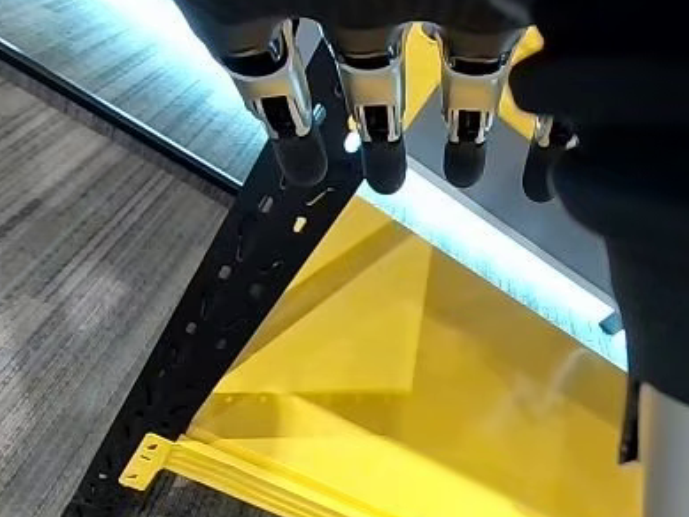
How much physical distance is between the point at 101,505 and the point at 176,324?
233mm

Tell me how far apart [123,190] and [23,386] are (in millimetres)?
296

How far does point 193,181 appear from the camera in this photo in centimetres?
84.1

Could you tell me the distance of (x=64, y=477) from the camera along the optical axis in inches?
20.31

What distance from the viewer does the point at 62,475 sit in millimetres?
516

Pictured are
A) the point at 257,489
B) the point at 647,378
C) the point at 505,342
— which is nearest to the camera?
the point at 647,378

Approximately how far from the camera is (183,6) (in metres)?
0.10

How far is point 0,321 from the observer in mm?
586

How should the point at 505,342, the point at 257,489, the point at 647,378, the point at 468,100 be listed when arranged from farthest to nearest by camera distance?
the point at 505,342 → the point at 257,489 → the point at 468,100 → the point at 647,378

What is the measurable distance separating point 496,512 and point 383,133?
1.389 feet

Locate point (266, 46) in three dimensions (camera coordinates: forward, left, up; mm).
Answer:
(125, 15, 43)

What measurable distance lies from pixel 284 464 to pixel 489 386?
275 millimetres

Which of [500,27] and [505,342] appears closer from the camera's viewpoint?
[500,27]

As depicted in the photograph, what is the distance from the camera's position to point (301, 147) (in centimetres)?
17.4

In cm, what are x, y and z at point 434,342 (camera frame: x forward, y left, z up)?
(58.9, -9.9, -9.2)

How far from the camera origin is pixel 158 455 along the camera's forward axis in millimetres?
398

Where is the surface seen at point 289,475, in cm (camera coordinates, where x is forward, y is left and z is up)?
(40.1, 4.1, -16.2)

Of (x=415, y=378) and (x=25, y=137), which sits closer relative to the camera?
(x=415, y=378)

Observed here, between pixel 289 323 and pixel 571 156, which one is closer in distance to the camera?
pixel 571 156

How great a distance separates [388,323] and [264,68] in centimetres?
45.1

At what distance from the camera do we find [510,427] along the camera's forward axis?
563 mm

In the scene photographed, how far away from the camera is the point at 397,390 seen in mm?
515

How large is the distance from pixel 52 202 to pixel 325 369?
1.360ft
